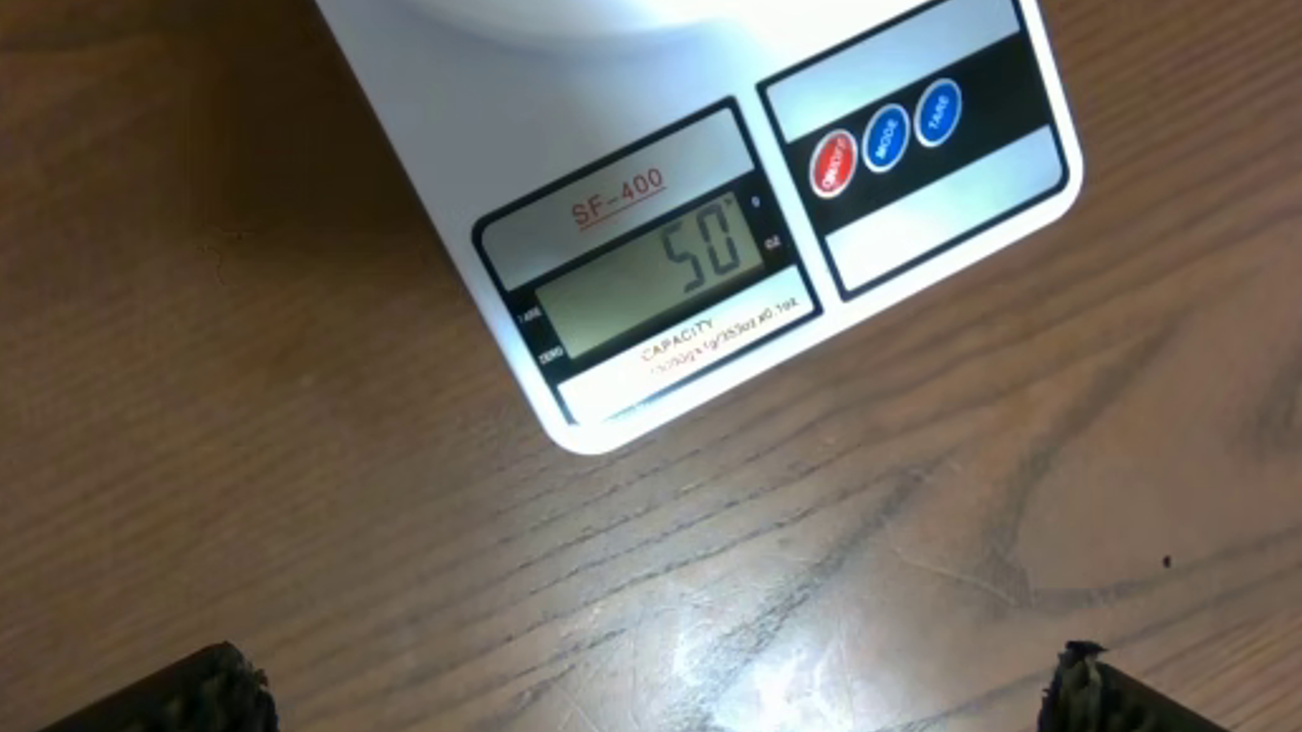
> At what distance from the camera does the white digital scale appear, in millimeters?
187 mm.
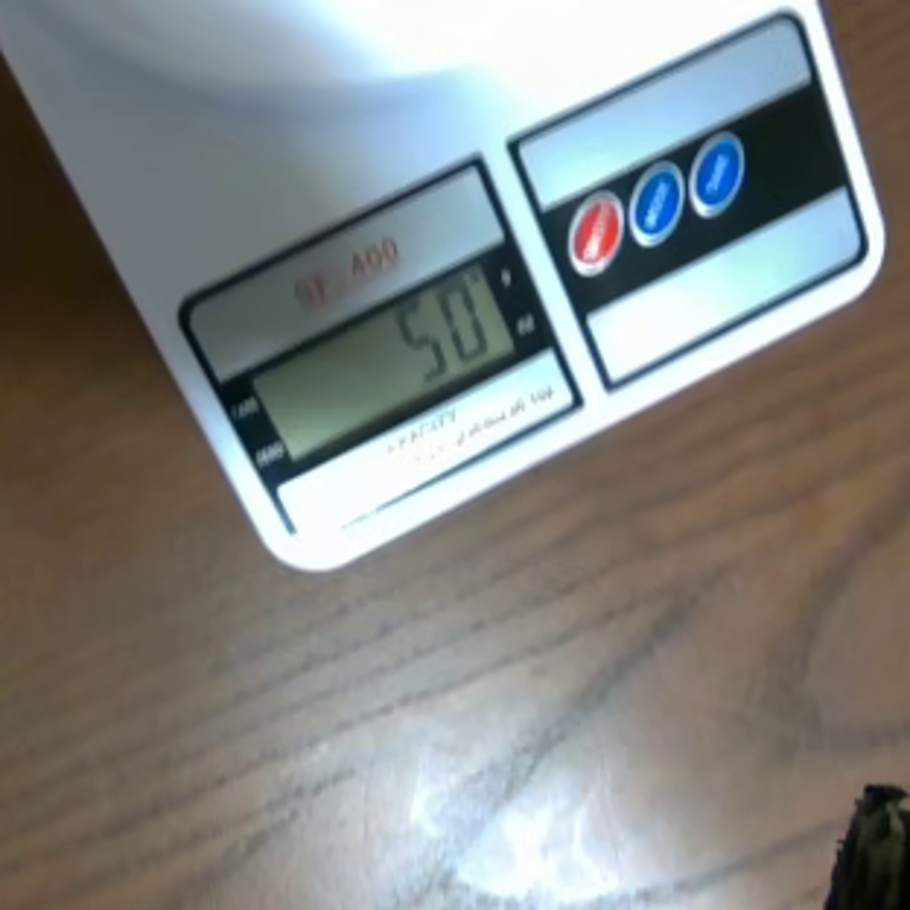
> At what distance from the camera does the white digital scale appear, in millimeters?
187 mm.
